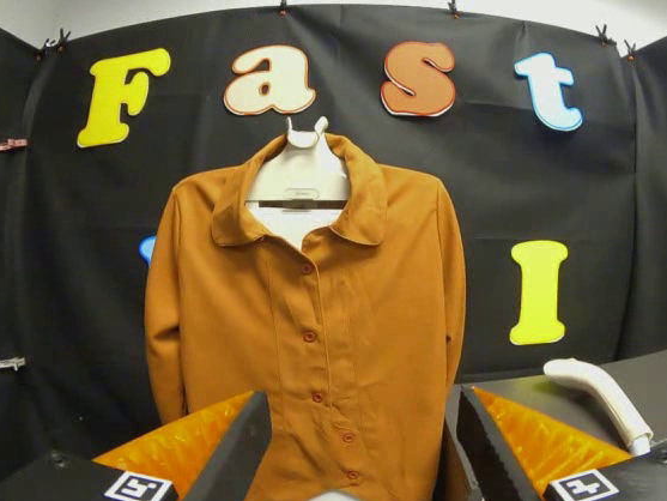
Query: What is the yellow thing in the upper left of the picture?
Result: A cut-out letter F
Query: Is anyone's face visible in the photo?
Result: No, there is no face in view.
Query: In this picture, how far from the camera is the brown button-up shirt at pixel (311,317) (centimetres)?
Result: The brown button-up shirt at pixel (311,317) appears at a camera distance of 48.0 cm.
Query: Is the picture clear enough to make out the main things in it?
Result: Yes, it's reasonably sharp and well lit, so the main things are easy to make out.
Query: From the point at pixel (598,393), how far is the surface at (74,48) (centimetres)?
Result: distance from the point at pixel (598,393) to the surface at (74,48) is roughly 160.3 cm
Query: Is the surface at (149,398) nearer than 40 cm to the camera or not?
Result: no
